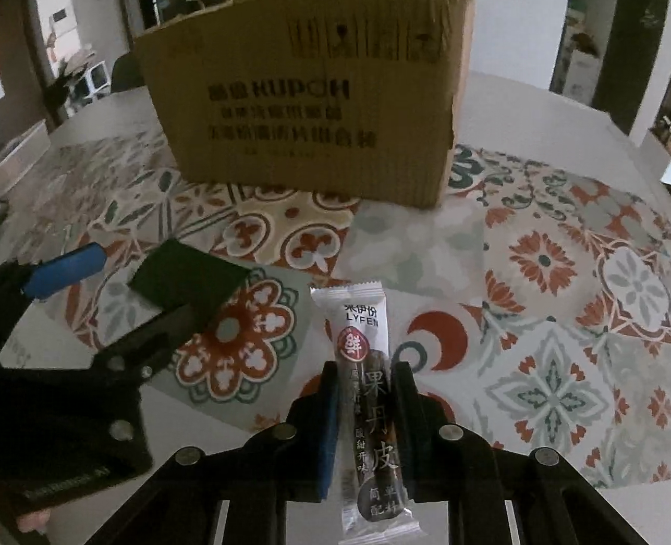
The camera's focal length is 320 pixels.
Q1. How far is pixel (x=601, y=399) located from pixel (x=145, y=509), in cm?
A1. roughly 20.3 centimetres

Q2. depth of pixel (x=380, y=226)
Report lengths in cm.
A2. Close to 21.3 centimetres.

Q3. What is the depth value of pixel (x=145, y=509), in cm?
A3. Around 4.4 centimetres.

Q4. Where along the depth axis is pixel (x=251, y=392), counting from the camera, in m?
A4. It's 0.149 metres away.

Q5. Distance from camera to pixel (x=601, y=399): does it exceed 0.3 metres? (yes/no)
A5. no

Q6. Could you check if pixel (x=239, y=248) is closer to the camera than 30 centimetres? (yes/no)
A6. yes

